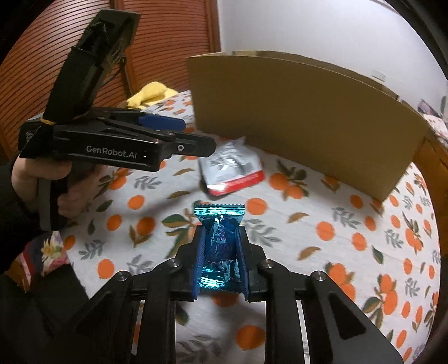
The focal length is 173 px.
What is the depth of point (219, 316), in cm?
9.7
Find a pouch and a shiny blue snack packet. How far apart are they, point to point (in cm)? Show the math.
Pouch: pixel (233, 168), depth ≈ 18.0 cm
Shiny blue snack packet: pixel (220, 247), depth ≈ 10.7 cm
Gap in the image plane ≈ 5.9 cm
Depth gap = 18.0 - 10.7 = 7.3 cm
Distance = √(gap in the image plane² + depth gap²) = √(5.9² + 7.3²) = 9.4 cm
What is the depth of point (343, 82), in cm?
10.3
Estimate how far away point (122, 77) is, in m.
0.62
